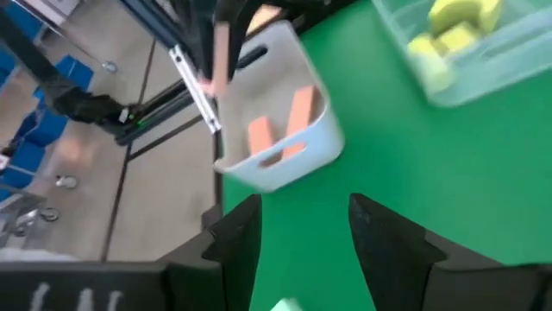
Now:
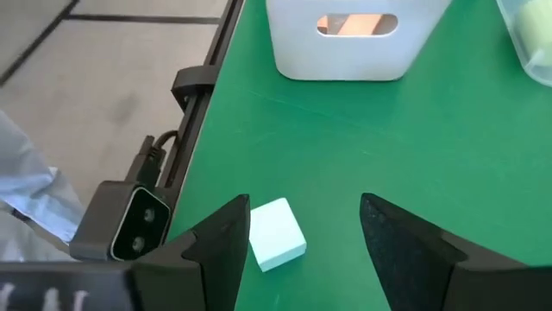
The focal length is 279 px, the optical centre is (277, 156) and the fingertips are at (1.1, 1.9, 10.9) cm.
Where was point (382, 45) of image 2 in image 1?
[307, 153]
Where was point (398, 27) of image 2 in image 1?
[309, 143]
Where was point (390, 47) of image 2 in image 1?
[311, 152]
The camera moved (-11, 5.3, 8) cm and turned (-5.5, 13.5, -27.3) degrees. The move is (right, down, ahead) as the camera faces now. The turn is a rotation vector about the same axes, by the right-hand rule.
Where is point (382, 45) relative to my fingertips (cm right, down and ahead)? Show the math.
Match in image 1: (307, 153)
Lens distortion: small
Corrected for the turn = (307, 153) rotated by (5.5, -13.5, 27.3) degrees = (248, 126)
Parallax in x = 248 - 382 = -134 px
Pixels from centre = 248 - 277 = -29 px
Depth = (focal length * move right - pixels from centre * move ahead) / parallax = (279 * (-11) - (-29) * 8) / (-134) = (-3069 - (-232)) / (-134) = -2837 / (-134) = 21.2 cm
Right of the camera = (x - centre x) * depth / focal length = (382 - 277) * 21.2 / 279 = 8.0 cm
Down from the camera = (y - centre y) * depth / focal length = (45 - 156) * 21.2 / 279 = -8.4 cm
Offset = (right, down, depth) - fingertips = (8.0, -8.4, 21.2) - (1.1, 1.9, 10.9) = (6.9, -10.3, 10.3) cm
Is that point where the fingertips would close? no
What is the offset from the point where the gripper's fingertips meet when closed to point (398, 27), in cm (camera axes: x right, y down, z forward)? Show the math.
Match in image 1: (309, 143)
Lens distortion: small
Corrected for the turn = (309, 143) rotated by (5.5, -13.5, 27.3) degrees = (254, 118)
Parallax in x = 254 - 398 = -144 px
Pixels from centre = 254 - 277 = -23 px
Depth = (focal length * move right - pixels from centre * move ahead) / parallax = (279 * (-11) - (-23) * 8) / (-144) = (-3069 - (-184)) / (-144) = -2885 / (-144) = 20.0 cm
Right of the camera ~ 8.9 cm
Down from the camera ~ -9.4 cm
Offset = (right, down, depth) - fingertips = (8.9, -9.4, 20.0) - (1.1, 1.9, 10.9) = (7.8, -11.3, 9.1) cm
Is that point where the fingertips would close? no
